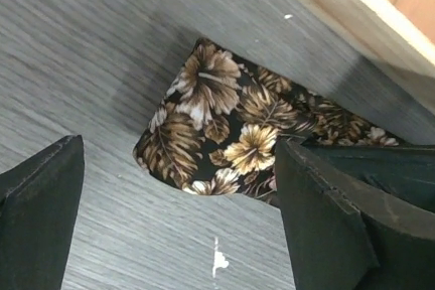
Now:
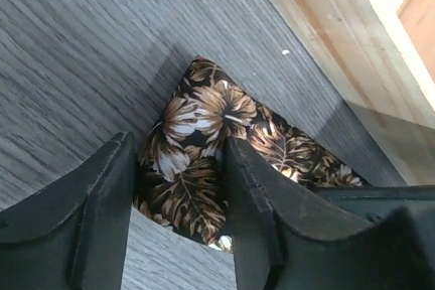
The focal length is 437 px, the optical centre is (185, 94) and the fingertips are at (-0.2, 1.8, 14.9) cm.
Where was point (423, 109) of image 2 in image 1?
[421, 62]
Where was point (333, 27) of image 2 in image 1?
out of view
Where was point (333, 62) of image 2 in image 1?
[335, 22]
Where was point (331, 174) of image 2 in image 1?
[339, 129]
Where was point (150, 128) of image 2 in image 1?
[161, 97]
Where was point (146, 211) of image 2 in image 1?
[154, 172]
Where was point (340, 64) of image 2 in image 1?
[341, 24]
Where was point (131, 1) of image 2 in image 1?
out of view
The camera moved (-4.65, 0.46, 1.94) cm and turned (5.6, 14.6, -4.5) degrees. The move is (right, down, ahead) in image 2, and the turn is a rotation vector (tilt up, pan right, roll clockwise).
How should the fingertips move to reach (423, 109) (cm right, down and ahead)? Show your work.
Match in image 1: (421, 62)
Lens distortion: small
Corrected for the turn = (421, 62) rotated by (-5.6, -14.6, 4.5) degrees = (292, 119)
Disparity in x = 292 - 423 = -131 px
Pixels from centre = 292 - 185 = 107 px
Depth = (focal length * move right - pixels from centre * move ahead) / disparity = (437 * (-4.65) - 107 * 1.94) / (-131) = (-2032.05 - 207.58) / (-131) = -2239.63 / (-131) = 17.1 cm
Right of the camera = (x - centre x) * depth / focal length = (423 - 185) * 17.1 / 437 = 9.3 cm
Down from the camera = (y - centre y) * depth / focal length = (109 - 94) * 17.1 / 437 = 0.6 cm
From the fingertips = (right, down, depth) - fingertips = (9.3, 0.6, 17.1) - (-0.2, 1.8, 14.9) = (9.5, -1.2, 2.2) cm
Between the fingers? no
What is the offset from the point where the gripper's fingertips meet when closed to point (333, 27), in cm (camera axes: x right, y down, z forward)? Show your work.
Match in image 1: out of view, so can't triangulate
Depth: about 16.2 cm
Right of the camera = (x - centre x) * depth / focal length = (333 - 185) * 16.2 / 437 = 5.5 cm
Down from the camera = (y - centre y) * depth / focal length = (27 - 94) * 16.2 / 437 = -2.5 cm
From the fingertips = (right, down, depth) - fingertips = (5.5, -2.5, 16.2) - (-0.2, 1.8, 14.9) = (5.7, -4.3, 1.3) cm
Between the fingers? no
